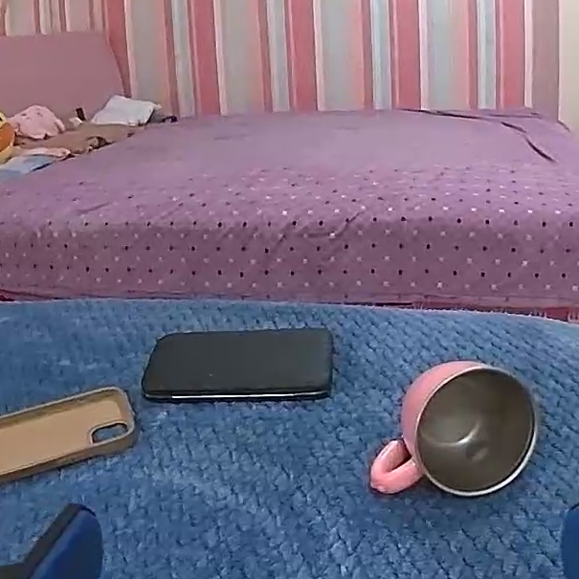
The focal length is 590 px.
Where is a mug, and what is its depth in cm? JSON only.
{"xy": [459, 442], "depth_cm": 36.6}
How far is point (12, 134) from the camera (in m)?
1.91
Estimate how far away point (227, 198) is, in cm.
116.2
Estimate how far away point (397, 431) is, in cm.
41.7
